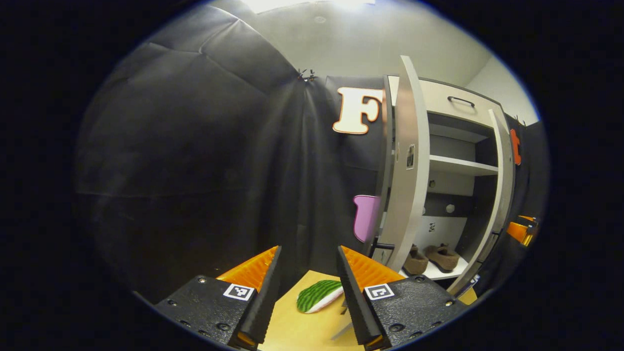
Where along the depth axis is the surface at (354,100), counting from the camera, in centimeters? Roughly 74.2cm.
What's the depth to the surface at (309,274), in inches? Maybe 31.8in.
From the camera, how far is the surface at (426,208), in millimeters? I'd say 519mm.
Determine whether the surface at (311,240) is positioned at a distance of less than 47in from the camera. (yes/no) Yes
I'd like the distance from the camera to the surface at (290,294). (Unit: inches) Depth: 24.6in.
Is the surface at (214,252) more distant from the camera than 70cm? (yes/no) No
